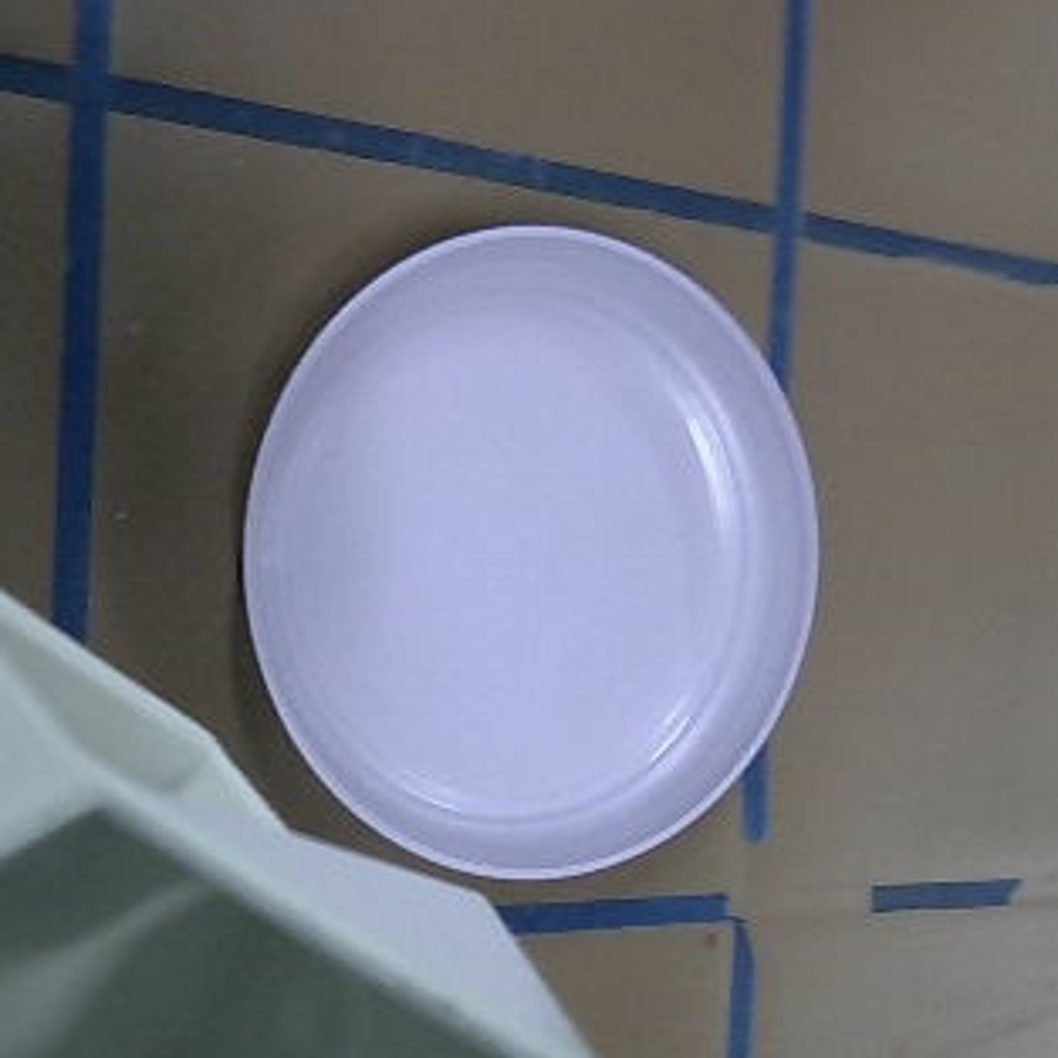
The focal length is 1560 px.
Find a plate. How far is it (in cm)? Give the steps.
Location: (532, 535)
Edge pixels: (532, 228), (532, 877)
Size in pixels = 877 - 228 = 649 px
True size ≈ 19.7 cm
Depth = focal length · true size / size in pixels = 1560 · 19.7 / 649 = 47.4 cm
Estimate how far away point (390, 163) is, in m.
0.471
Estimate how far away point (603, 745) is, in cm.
51.0
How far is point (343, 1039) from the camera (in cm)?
20.6
